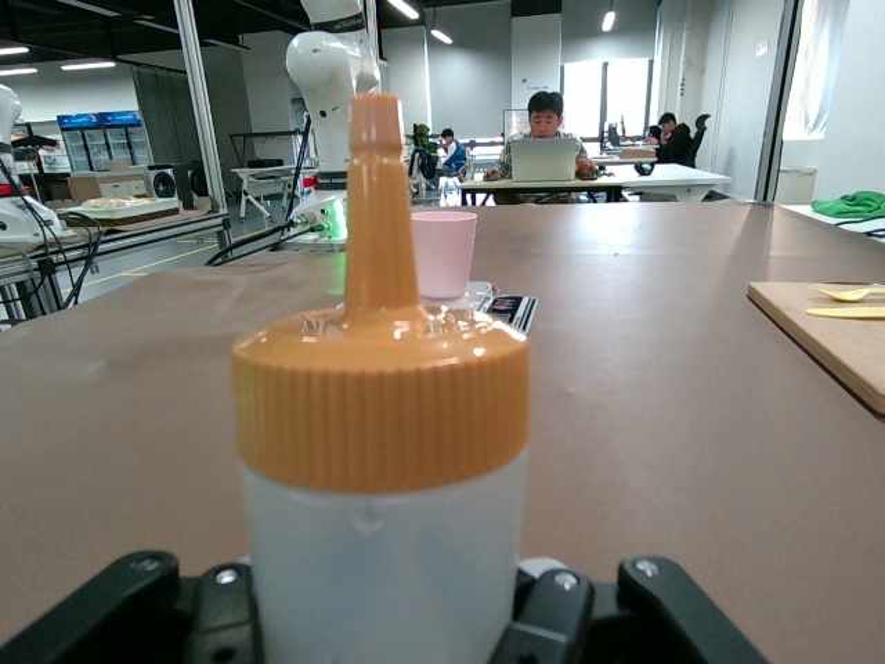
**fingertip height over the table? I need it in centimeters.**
The drop is 8.0 cm.

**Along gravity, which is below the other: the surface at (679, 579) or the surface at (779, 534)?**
The surface at (779, 534) is lower.

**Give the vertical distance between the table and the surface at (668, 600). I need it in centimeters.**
Its height is 11.6 cm.

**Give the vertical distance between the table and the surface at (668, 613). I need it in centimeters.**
It's 11.6 cm up.

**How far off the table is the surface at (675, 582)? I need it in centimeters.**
It's 11.4 cm up.

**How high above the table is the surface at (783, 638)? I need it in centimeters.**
It's 0.0 cm up.

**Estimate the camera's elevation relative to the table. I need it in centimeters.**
The camera is at 19.1 cm.

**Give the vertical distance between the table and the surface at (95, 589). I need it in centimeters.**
Its height is 12.1 cm.

